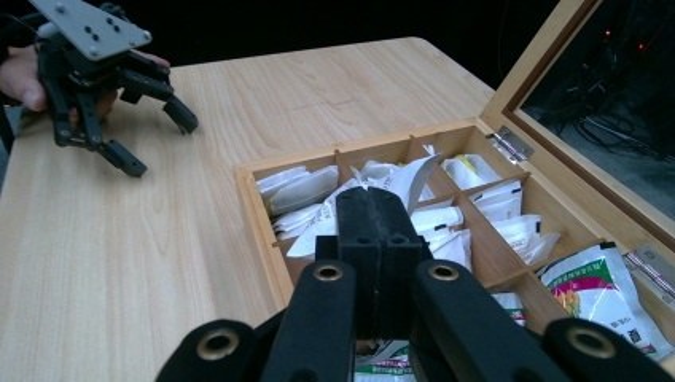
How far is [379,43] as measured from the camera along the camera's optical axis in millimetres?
595

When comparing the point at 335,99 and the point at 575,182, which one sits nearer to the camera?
the point at 575,182

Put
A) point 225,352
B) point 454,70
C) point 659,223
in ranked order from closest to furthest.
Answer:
point 225,352 < point 659,223 < point 454,70

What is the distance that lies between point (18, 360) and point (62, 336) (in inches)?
0.95

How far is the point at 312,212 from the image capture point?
0.844ft

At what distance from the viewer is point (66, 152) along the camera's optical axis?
358 millimetres

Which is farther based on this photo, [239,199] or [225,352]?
[239,199]

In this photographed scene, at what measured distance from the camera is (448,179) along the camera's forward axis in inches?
10.43

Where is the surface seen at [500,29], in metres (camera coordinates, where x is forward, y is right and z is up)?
(1.418, 0.675, 0.666)

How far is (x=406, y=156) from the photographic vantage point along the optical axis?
0.306 meters

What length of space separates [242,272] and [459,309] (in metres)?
0.244

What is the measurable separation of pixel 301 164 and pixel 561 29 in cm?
22.4

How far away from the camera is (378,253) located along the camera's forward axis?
0.080m

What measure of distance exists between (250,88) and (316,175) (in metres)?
0.263

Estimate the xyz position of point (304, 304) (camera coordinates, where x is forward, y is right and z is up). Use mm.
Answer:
(61, -6, -20)

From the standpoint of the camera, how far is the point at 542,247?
0.258 metres

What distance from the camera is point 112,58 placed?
0.312m

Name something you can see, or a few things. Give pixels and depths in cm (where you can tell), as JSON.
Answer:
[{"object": "green-printed packet", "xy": [597, 290], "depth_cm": 22.3}, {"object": "white sachet", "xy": [417, 171]}]
